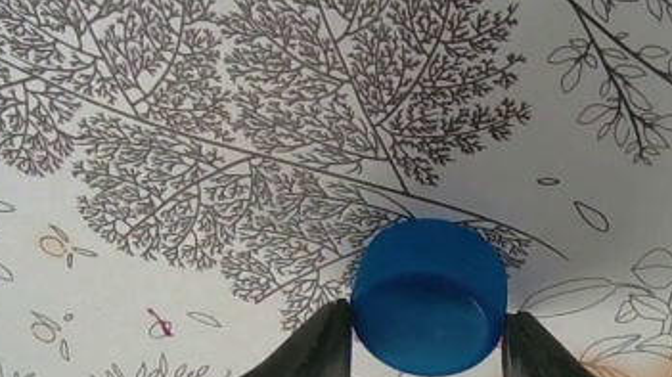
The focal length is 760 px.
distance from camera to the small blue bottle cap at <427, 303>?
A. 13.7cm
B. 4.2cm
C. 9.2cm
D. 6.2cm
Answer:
A
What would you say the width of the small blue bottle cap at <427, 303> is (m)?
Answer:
0.028m
